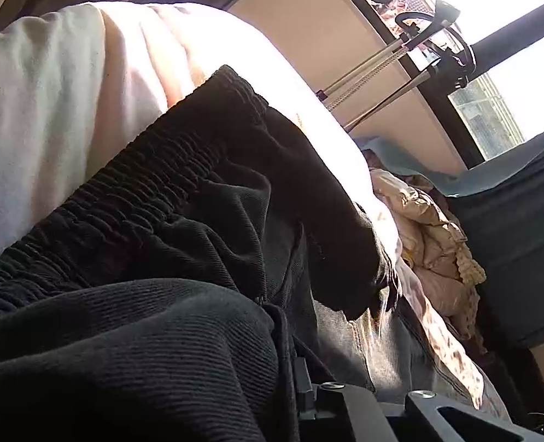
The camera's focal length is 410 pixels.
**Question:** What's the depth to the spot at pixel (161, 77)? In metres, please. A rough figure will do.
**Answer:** The camera is 0.3 m from the spot at pixel (161, 77).

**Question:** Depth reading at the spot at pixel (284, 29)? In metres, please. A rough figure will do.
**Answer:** Depth: 1.6 m.

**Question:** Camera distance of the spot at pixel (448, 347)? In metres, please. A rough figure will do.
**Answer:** About 0.7 m.

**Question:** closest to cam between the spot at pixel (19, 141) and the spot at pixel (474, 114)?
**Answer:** The spot at pixel (19, 141).

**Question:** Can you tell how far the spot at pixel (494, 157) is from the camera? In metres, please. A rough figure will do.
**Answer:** About 1.6 m.

